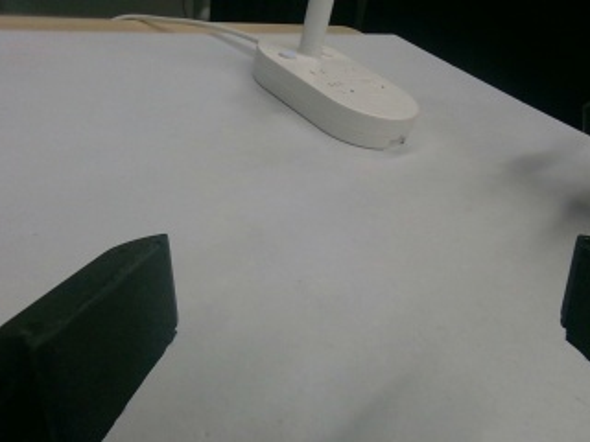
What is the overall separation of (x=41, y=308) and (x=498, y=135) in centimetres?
46.1

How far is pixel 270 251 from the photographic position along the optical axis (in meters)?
0.223

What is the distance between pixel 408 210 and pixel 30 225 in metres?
0.222

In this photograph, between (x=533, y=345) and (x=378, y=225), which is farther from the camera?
(x=378, y=225)

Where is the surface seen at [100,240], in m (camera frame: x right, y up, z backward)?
(-0.095, -0.010, -0.207)

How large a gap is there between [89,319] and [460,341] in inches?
7.30

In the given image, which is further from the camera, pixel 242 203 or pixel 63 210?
pixel 242 203

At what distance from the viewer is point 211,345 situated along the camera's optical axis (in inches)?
6.89

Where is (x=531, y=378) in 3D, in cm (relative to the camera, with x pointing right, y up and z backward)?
(12.0, -8.0, -19.2)

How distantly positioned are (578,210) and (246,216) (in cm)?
29.7

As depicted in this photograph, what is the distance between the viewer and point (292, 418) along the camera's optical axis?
0.516ft

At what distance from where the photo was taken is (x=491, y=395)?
0.592 ft

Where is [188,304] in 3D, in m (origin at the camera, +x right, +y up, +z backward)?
(-0.048, -0.038, -0.188)

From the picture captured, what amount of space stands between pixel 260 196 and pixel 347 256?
0.227 ft

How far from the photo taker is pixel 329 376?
0.174 metres

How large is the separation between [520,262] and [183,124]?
0.855 ft

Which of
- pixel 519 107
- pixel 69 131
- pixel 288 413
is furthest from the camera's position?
pixel 519 107

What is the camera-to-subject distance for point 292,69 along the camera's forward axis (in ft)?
1.152

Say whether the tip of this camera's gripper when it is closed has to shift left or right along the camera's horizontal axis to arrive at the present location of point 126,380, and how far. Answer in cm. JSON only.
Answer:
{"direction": "left", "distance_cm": 5.0}

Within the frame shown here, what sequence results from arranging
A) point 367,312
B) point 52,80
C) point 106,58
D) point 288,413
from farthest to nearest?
point 106,58
point 52,80
point 367,312
point 288,413

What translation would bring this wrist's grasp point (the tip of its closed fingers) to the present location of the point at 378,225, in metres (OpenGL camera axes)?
(0.035, 0.005, -0.149)

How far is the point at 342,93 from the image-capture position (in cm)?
33.6

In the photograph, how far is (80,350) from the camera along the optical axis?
0.209 ft

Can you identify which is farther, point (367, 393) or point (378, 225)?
point (378, 225)

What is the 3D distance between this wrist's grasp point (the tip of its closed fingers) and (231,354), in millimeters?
91

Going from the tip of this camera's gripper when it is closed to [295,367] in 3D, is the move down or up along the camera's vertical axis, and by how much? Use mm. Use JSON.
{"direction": "down", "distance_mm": 56}

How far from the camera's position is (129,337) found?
75 millimetres
